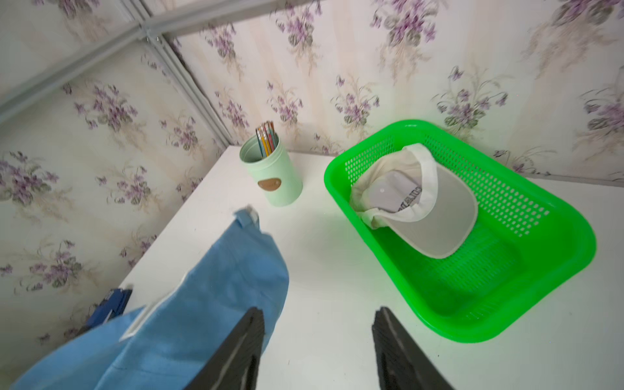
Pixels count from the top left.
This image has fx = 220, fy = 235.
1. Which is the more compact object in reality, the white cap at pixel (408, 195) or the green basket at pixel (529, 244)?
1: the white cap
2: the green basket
1
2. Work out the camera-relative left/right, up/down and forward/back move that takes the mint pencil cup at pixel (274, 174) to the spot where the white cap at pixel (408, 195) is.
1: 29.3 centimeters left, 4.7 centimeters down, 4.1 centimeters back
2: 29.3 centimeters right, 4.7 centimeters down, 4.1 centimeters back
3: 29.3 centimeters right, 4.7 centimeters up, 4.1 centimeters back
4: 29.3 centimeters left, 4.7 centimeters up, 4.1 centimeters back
2
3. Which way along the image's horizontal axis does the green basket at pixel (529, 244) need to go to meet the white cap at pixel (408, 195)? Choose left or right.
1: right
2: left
2
